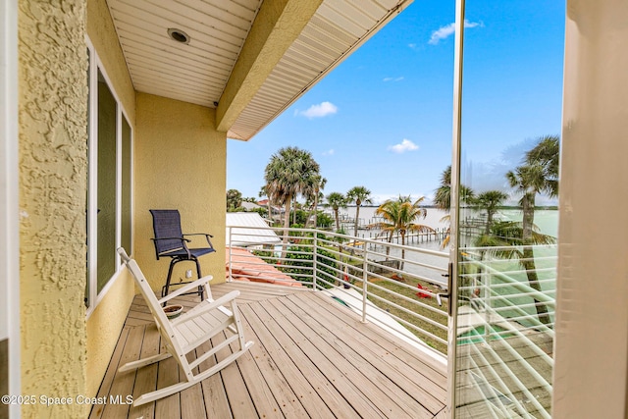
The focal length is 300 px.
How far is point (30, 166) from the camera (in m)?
0.689
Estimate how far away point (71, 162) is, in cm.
75.1
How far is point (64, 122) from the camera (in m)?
0.738
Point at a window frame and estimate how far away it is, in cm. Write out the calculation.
Position in the image: (93, 183)
Edges: (87, 37), (87, 316)
Size in the image = 316 - 37 = 279 px
Actual size: about 150.0 cm
Depth = focal length * actual size / size in the image = 300 * 150.0 / 279 = 161.3 cm
